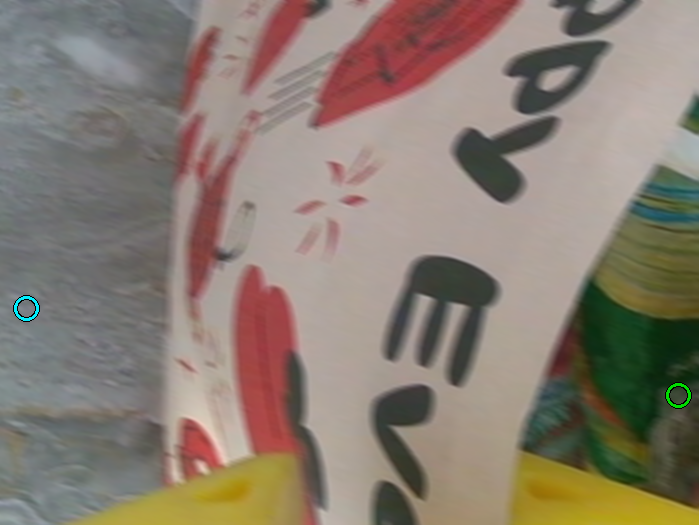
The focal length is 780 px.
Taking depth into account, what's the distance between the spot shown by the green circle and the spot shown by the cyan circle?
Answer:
About 9.0 in, straight-line.
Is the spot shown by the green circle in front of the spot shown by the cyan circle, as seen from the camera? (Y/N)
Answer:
Y
